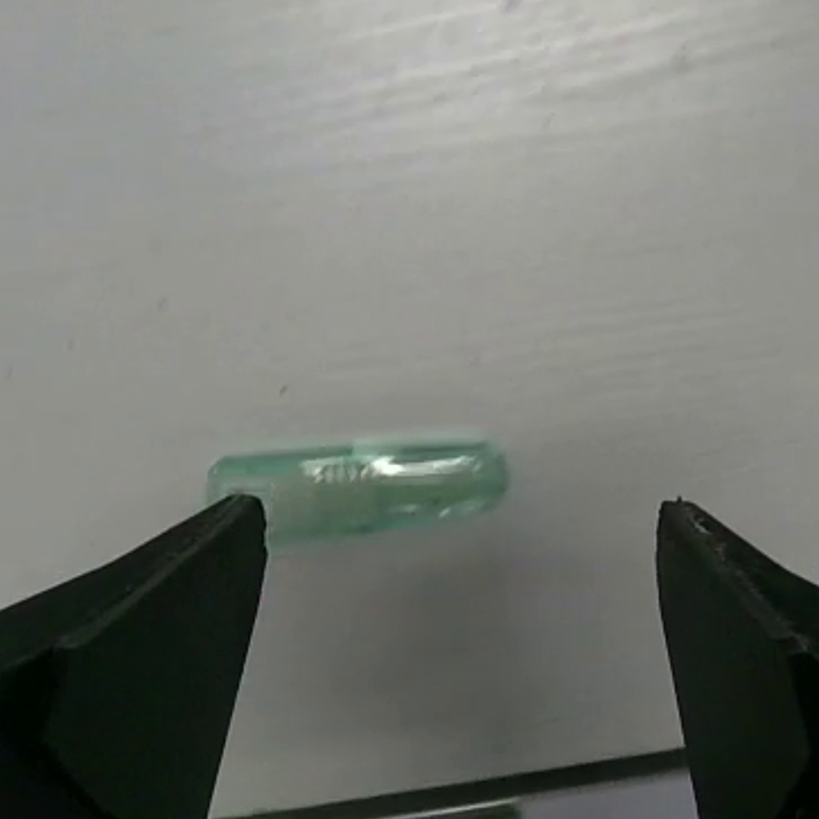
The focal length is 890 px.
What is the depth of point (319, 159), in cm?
24.3
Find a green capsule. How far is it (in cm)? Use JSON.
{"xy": [357, 488], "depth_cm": 25.0}
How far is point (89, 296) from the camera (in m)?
0.251
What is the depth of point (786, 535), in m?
0.263
